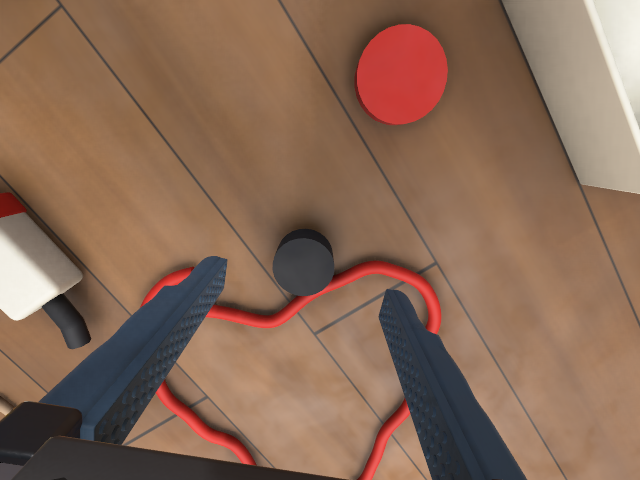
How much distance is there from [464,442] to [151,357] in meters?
0.084

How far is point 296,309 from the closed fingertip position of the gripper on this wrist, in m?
0.038

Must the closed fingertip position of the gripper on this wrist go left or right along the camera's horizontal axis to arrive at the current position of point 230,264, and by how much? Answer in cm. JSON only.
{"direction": "left", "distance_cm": 4.7}

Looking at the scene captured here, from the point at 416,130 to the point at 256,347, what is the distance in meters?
0.166

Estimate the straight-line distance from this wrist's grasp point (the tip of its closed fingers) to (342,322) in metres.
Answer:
0.057

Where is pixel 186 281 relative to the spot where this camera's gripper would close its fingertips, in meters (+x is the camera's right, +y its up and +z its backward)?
(-0.046, 0.008, 0.036)

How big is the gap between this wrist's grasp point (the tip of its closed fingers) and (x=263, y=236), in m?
0.046

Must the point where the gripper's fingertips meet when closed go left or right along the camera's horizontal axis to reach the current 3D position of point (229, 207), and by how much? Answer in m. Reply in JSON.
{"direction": "left", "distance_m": 0.045}

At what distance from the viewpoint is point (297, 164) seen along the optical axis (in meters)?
0.182

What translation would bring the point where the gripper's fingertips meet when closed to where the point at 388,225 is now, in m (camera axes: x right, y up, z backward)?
(0.048, 0.033, -0.026)

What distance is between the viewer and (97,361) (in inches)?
3.21

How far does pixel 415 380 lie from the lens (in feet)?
0.363

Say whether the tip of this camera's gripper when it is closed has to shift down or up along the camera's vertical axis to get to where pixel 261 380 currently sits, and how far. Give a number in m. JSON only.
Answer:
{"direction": "down", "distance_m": 0.072}

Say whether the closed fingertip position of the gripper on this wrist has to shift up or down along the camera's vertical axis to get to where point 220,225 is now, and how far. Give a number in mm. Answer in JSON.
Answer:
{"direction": "up", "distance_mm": 33}

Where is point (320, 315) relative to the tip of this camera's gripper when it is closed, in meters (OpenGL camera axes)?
(0.008, -0.024, -0.043)

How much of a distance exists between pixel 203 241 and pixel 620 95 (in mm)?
209

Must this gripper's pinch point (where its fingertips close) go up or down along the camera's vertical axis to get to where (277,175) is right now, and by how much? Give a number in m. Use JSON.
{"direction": "up", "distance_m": 0.061}

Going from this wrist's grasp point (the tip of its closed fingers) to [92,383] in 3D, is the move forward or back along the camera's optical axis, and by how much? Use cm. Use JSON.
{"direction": "back", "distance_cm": 9.2}

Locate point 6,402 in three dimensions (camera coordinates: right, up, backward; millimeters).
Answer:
(-217, -113, -226)

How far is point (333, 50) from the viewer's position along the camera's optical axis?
165 mm
